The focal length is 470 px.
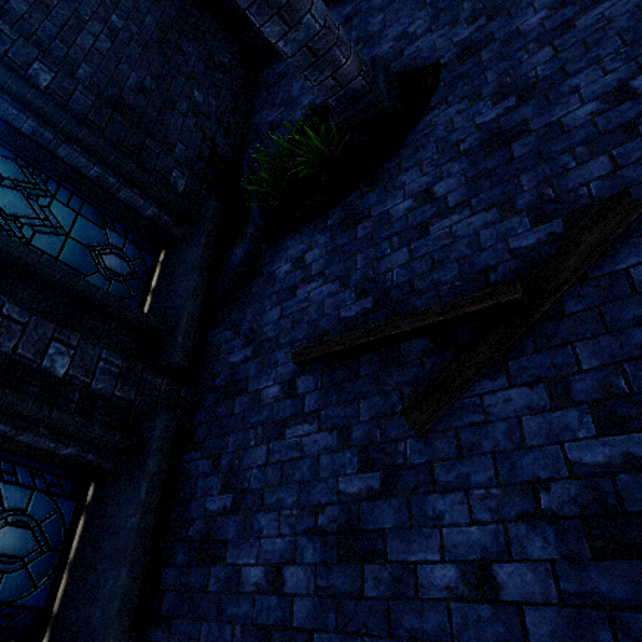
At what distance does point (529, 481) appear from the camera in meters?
2.78

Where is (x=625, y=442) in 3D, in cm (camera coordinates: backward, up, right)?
(-260, -59, 149)

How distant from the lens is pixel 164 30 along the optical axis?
276 inches

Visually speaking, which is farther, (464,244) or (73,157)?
(73,157)

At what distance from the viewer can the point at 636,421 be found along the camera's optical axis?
8.56ft

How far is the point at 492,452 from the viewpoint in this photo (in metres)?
2.97

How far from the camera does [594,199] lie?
3312 millimetres

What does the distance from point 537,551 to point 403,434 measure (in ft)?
3.34

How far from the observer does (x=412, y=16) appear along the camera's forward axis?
6065mm

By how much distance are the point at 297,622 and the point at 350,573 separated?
51 centimetres

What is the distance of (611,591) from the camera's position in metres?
2.37

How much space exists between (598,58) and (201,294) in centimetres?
418

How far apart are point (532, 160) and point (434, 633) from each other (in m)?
3.26

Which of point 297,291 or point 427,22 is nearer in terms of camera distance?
point 297,291

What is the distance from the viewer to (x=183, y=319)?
16.3 ft

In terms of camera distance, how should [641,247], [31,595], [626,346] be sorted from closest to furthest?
[626,346] → [641,247] → [31,595]

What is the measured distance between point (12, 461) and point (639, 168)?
5225 mm

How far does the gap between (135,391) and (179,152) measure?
357 cm

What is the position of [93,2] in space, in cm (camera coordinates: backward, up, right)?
(-593, 438, -312)

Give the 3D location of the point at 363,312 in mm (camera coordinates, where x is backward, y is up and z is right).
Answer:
(-4172, 88, 343)

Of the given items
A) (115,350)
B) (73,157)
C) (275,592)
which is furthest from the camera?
(73,157)

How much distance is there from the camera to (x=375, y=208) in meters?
4.73

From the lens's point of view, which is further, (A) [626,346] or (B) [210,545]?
(B) [210,545]
